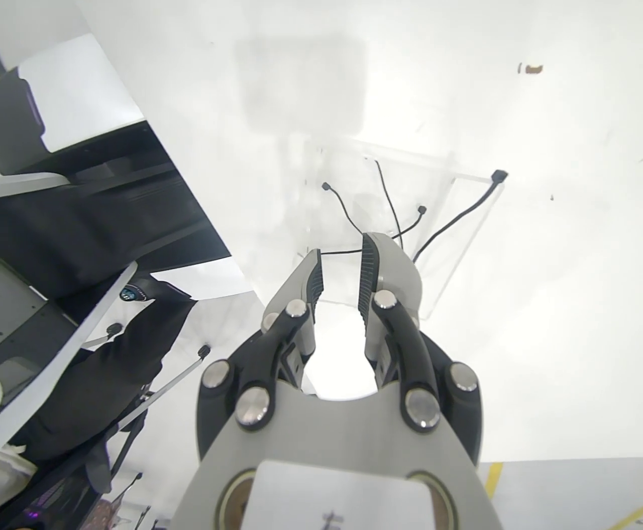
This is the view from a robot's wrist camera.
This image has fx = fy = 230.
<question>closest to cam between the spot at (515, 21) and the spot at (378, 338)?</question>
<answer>The spot at (378, 338).</answer>
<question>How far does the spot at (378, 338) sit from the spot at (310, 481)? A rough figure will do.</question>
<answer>Roughly 5 cm.</answer>
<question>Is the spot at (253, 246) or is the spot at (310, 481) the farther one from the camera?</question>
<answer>The spot at (253, 246).</answer>
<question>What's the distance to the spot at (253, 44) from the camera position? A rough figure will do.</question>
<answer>Roughly 11 cm.</answer>
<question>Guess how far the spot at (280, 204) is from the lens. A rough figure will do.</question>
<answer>Roughly 16 cm.</answer>
